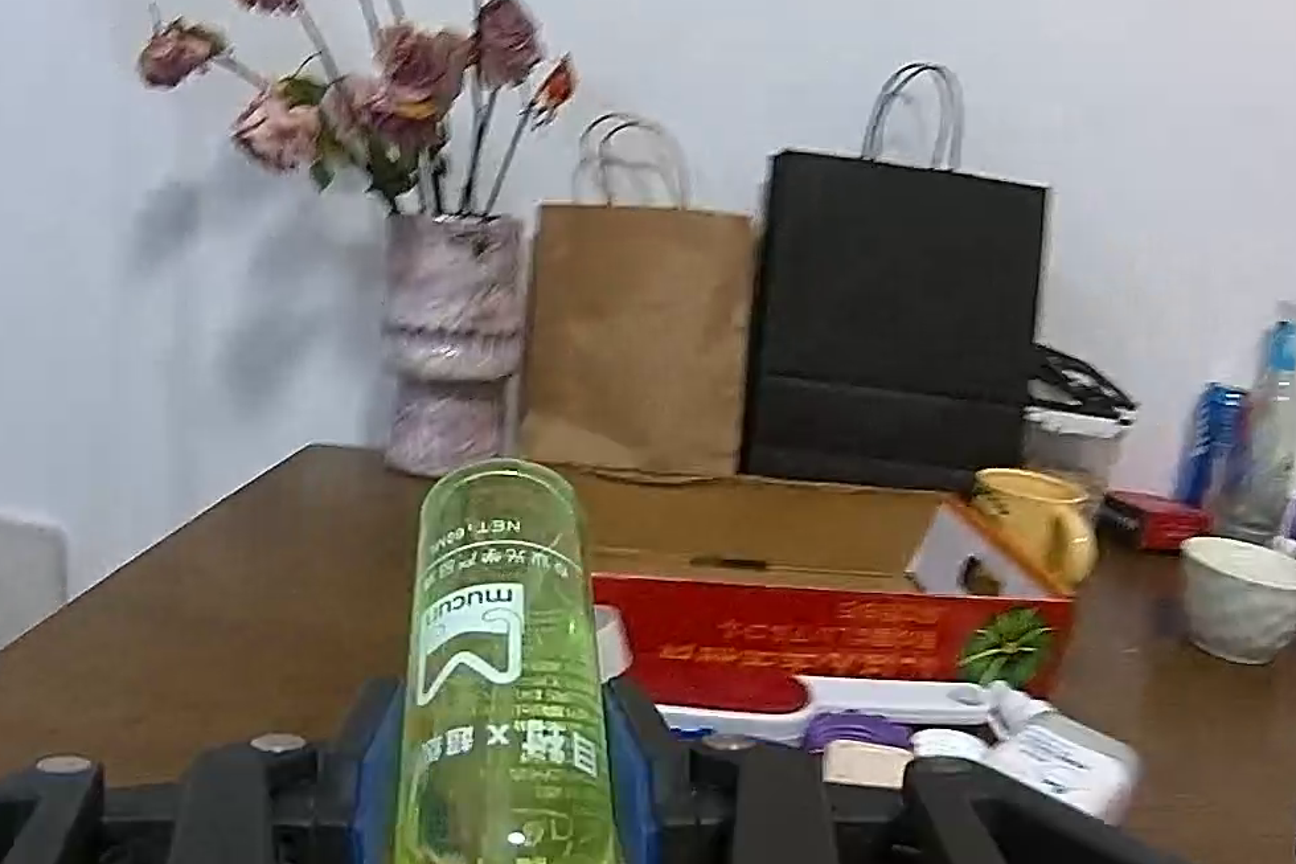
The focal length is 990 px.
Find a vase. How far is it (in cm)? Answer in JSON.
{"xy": [456, 312], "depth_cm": 87.0}
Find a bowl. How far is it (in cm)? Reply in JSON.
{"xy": [1250, 600], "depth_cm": 54.3}
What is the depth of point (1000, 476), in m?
0.770
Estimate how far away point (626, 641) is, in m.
0.494
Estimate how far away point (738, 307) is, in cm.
87.7
